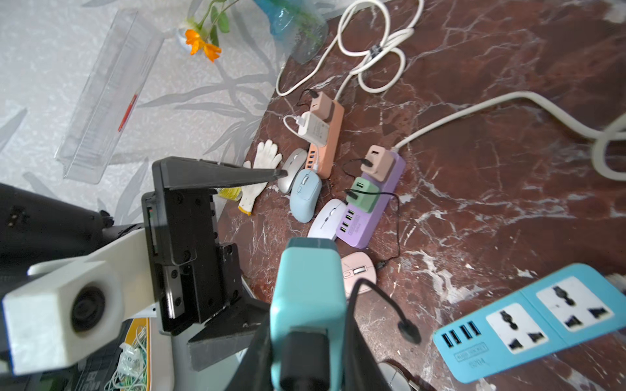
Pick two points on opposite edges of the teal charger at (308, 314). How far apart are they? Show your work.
Physical span ~ 2.4 cm
Edge pixels: (270, 314), (345, 314)
Span in pixels = 345 - 270 = 75 px
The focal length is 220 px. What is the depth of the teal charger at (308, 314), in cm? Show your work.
Depth = focal length * physical span / span in pixels = 220 * 2.4 / 75 = 7.0 cm
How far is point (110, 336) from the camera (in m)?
0.108
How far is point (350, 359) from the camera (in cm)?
6.9
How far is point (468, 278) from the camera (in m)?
0.277
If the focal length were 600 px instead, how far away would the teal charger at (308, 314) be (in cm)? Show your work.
Depth = focal length * physical span / span in pixels = 600 * 2.4 / 75 = 19.2 cm
